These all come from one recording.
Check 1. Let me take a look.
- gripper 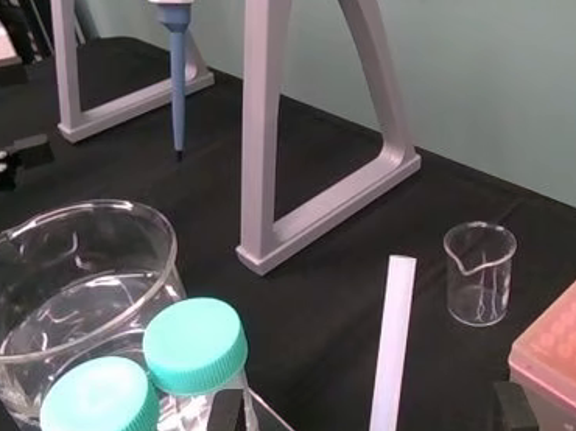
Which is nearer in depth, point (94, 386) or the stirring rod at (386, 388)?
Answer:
The stirring rod at (386, 388) is in front.
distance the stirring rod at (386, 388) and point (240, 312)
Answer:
Approximately 0.234 m.
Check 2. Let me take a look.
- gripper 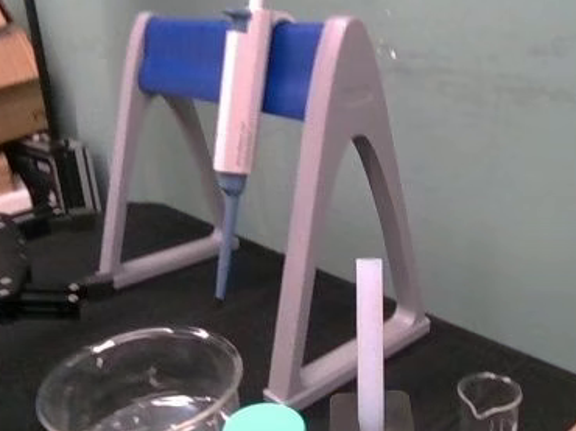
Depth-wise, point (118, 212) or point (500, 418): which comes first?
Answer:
Point (500, 418) is nearer.
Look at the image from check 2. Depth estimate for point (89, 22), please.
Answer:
Estimated at 1.511 m.
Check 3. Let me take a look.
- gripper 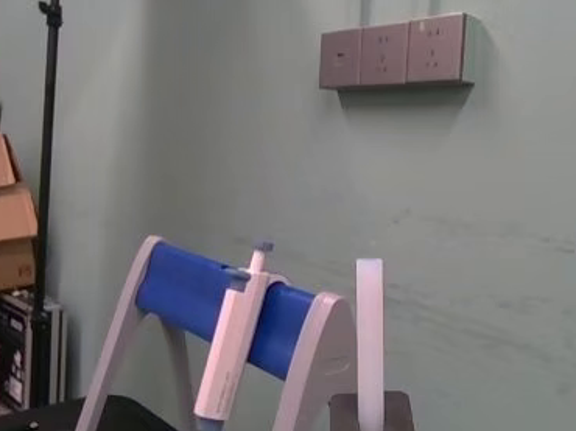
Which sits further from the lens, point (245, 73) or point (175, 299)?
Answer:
It's point (245, 73).
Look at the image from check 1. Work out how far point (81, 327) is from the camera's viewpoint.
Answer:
Approximately 0.271 m.
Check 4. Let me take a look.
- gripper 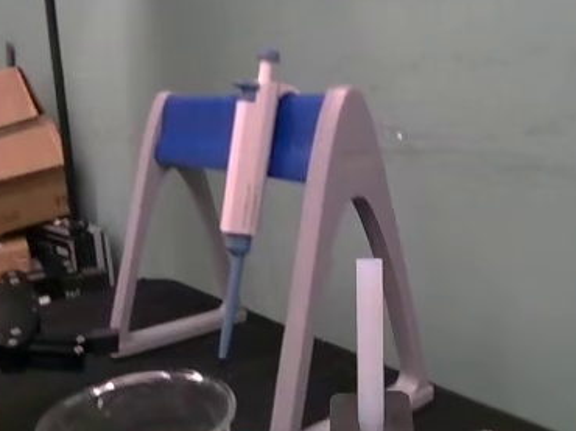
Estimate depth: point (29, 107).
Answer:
About 1.787 m.
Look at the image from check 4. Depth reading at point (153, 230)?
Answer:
1.598 m from the camera.
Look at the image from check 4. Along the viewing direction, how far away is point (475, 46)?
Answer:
I'd estimate 0.744 m.
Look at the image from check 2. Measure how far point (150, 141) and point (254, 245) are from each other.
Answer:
That's roughly 0.843 m.
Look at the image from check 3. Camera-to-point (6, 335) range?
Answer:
1.765 m, roughly.
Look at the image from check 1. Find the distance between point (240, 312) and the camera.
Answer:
Its depth is about 0.386 m.
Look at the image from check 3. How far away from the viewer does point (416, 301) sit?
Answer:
Roughly 0.844 m from the viewpoint.
